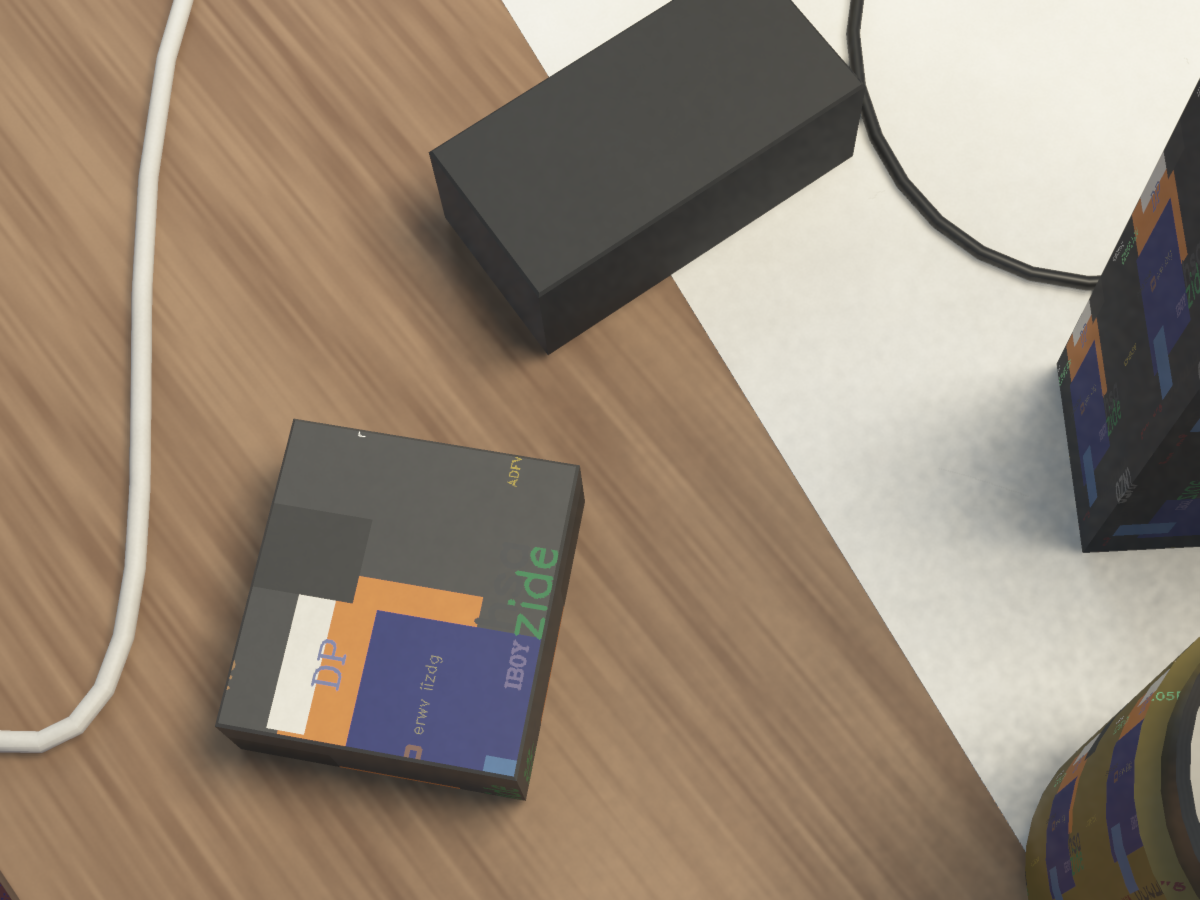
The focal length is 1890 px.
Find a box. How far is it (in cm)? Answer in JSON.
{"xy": [646, 156], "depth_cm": 48.5}
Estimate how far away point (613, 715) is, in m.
0.477
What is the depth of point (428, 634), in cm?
45.5
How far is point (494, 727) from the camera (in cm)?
44.6
